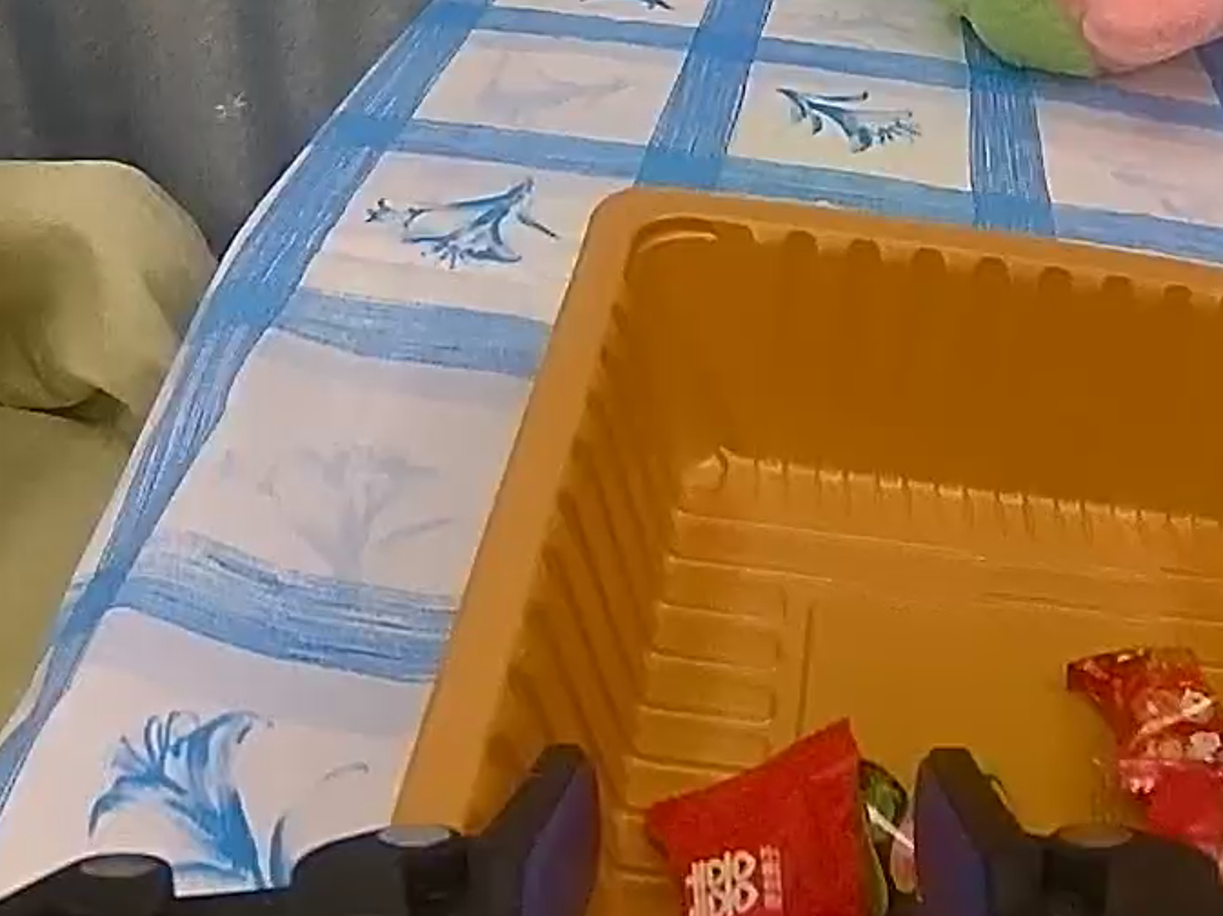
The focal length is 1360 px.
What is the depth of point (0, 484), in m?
0.793
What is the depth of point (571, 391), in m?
0.280
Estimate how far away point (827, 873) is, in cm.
24.1
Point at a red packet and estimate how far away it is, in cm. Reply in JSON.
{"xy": [782, 911], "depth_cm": 23.3}
